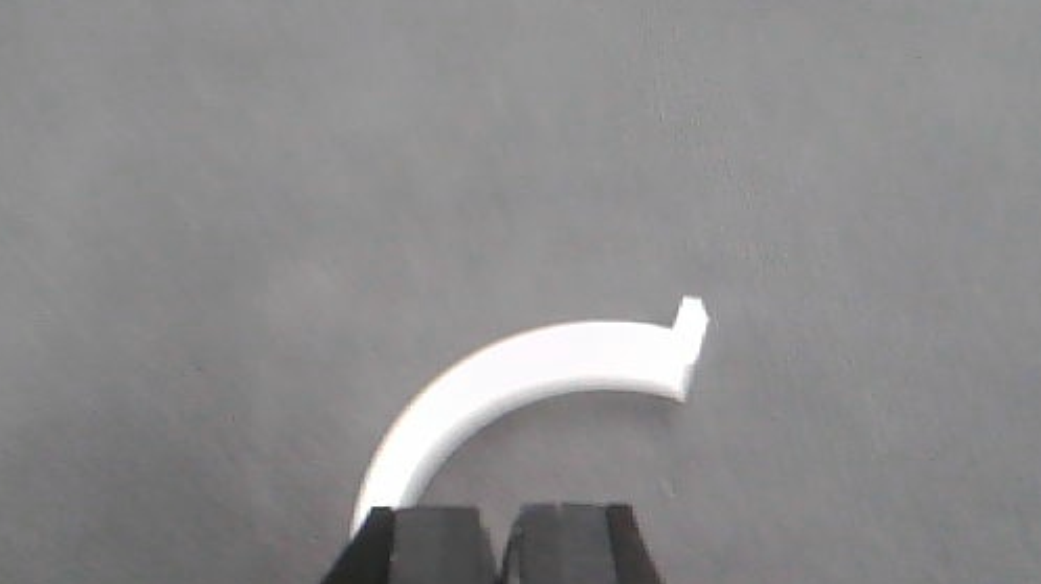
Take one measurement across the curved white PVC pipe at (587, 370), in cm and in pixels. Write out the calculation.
Real span ≈ 14.0 cm
Opposite edges: (374, 457), (707, 323)
Span in the image = √((707 - 374)² + (457 - 323)²) = 359 px
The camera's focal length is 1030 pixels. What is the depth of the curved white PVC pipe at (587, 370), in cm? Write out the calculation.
Depth = focal length × real span / span in the image = 1030 × 14.0 / 359 = 40.2 cm
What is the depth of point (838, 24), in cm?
51.2
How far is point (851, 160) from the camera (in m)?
0.460
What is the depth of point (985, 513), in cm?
36.5
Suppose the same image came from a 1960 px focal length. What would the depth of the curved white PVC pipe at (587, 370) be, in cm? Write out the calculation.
Depth = focal length × real span / span in the image = 1960 × 14.0 / 359 = 76.4 cm
